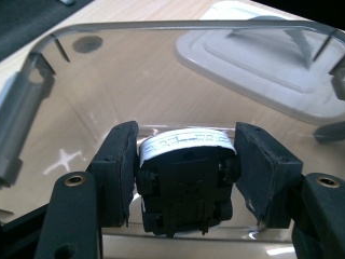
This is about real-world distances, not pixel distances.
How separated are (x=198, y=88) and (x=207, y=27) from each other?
0.135 m

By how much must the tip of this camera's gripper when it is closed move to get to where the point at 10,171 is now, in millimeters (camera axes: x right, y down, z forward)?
(-106, 19, 26)

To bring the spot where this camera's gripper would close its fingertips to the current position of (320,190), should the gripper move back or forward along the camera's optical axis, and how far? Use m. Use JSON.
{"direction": "back", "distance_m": 0.048}

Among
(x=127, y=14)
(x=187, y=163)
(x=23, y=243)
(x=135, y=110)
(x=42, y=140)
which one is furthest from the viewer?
(x=127, y=14)

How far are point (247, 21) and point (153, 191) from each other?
0.511ft

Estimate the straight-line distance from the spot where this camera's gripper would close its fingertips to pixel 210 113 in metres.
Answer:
0.187

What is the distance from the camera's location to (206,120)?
289 millimetres

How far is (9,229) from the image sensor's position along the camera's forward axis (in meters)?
0.061

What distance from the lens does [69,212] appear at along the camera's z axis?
0.185 ft

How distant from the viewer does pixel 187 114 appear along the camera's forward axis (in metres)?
0.293

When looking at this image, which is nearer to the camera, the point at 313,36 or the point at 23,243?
the point at 23,243

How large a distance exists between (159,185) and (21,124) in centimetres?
11.6

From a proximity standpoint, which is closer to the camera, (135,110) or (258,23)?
(258,23)

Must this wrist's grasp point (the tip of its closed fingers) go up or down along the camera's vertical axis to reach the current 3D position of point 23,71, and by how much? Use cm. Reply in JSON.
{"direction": "up", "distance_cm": 5.0}

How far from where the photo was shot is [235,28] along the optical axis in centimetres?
18.3

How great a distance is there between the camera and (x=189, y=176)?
0.097 m

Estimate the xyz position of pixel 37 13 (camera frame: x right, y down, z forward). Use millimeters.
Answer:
(-905, -776, 1529)

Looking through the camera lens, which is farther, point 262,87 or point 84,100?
point 262,87

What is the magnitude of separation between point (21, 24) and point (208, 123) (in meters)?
1.700

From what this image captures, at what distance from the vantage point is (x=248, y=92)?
0.991 ft

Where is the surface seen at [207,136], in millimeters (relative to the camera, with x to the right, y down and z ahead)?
(15, 3, 99)

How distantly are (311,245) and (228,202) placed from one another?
45 millimetres

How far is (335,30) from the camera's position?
0.567 feet

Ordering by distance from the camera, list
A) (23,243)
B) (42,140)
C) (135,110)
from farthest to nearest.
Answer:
(135,110)
(42,140)
(23,243)

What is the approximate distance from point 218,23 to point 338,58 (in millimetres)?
91

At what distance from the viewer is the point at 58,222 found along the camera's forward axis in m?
0.053

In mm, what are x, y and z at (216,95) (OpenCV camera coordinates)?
(57, -44, 309)
